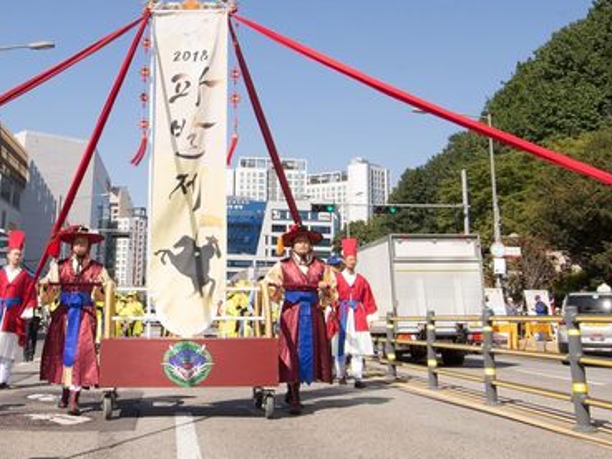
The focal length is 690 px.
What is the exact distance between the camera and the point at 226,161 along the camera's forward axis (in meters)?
7.37

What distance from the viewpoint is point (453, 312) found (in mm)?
18466

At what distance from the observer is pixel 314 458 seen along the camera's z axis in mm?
5361

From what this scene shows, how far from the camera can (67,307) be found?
24.7ft

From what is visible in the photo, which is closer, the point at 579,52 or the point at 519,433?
the point at 519,433

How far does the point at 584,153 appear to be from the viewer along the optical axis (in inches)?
1778

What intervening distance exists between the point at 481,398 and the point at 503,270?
19884 millimetres

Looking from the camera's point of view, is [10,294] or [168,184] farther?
[10,294]

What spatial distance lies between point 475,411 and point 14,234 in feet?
21.4

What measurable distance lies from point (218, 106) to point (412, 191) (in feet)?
225

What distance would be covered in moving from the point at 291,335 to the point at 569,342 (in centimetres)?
289

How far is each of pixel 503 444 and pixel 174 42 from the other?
202 inches

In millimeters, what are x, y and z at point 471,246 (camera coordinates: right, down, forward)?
(4321, 421, 18935)

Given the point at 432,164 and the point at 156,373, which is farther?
the point at 432,164

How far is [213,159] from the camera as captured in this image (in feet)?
23.9

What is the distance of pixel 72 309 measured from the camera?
24.6 ft

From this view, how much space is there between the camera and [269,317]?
24.9ft

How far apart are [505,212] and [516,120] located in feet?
28.9

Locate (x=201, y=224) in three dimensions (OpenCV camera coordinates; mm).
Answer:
(-1114, -54, 7202)

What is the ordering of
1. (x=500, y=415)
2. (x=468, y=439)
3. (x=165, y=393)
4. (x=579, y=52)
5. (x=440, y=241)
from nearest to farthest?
(x=468, y=439) < (x=500, y=415) < (x=165, y=393) < (x=440, y=241) < (x=579, y=52)

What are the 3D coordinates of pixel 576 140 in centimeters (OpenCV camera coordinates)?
(1895, -642, 5135)

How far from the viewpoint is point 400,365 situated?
1730 centimetres

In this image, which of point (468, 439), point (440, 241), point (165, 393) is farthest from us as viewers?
point (440, 241)
